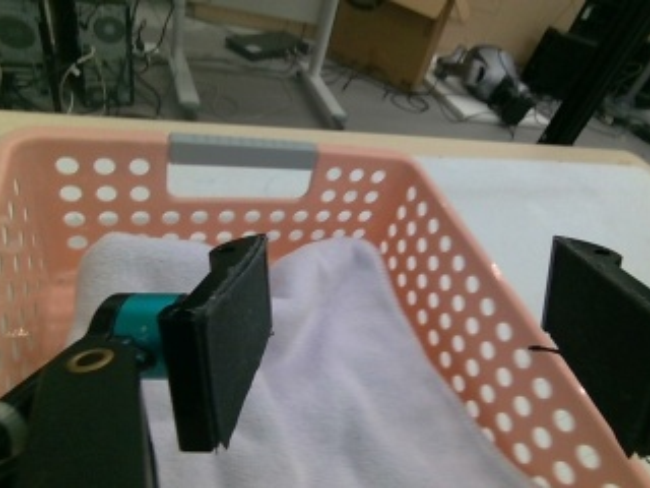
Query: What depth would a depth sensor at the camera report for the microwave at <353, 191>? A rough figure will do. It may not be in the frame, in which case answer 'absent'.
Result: absent
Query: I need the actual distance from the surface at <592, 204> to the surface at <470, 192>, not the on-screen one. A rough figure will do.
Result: 18 cm.
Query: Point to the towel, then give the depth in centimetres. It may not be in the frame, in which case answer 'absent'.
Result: <342, 387>, 23 cm
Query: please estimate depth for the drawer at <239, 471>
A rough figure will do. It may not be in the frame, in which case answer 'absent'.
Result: absent
